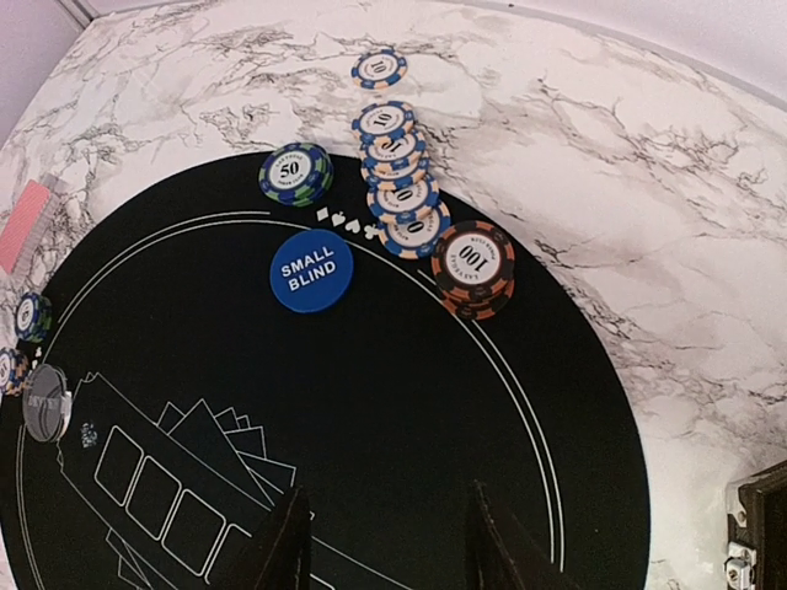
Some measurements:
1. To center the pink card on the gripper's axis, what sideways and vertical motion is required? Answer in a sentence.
The gripper is lined up with the pink card once it moves 33.5 cm left and 3.4 cm up.
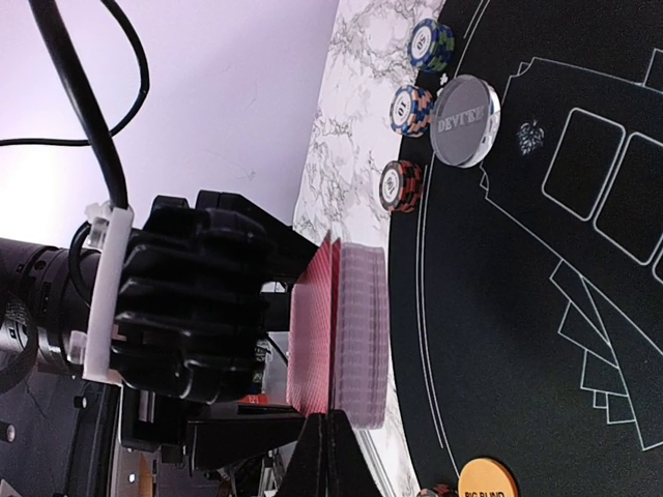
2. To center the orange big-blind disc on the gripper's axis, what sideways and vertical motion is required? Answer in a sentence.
The gripper is lined up with the orange big-blind disc once it moves 9.1 cm right and 10.1 cm down.
